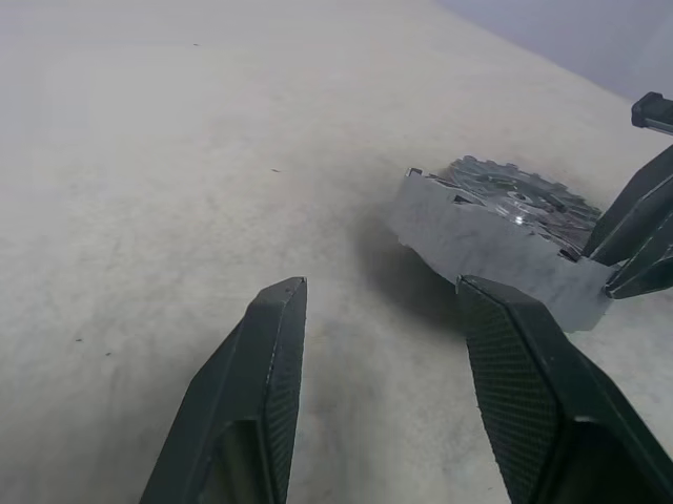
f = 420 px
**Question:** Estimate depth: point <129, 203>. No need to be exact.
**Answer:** about 6 inches

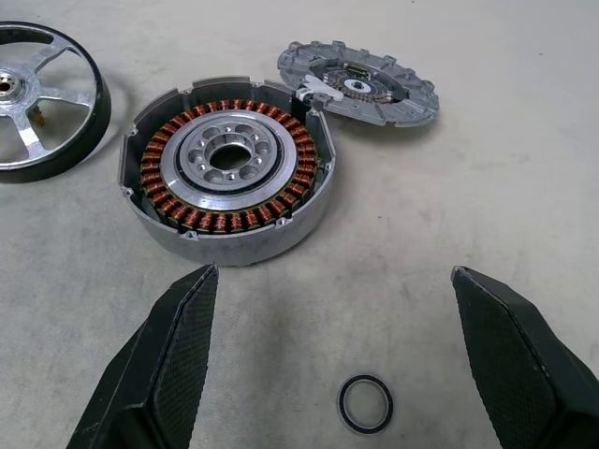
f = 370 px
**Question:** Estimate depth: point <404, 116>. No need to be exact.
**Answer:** about 7 inches

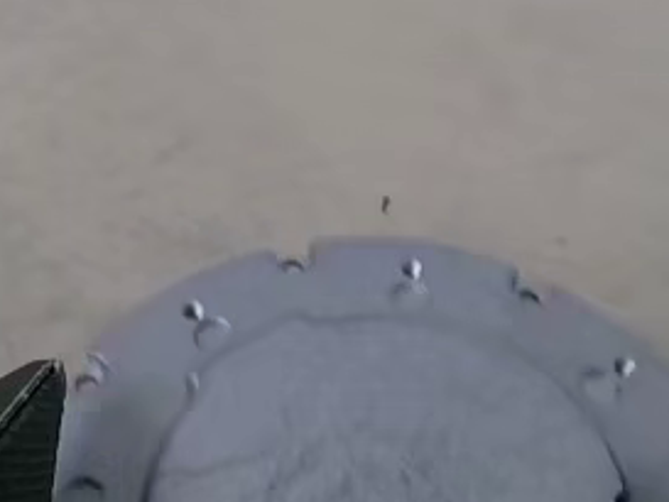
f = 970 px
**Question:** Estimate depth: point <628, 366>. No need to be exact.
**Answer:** about 4 inches

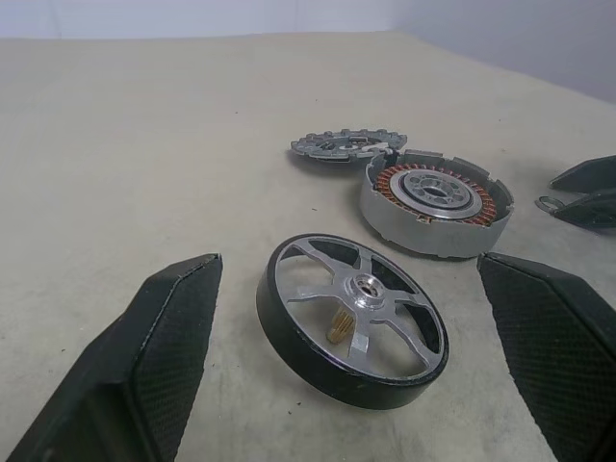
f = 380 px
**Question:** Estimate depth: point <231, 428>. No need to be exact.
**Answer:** about 5 inches

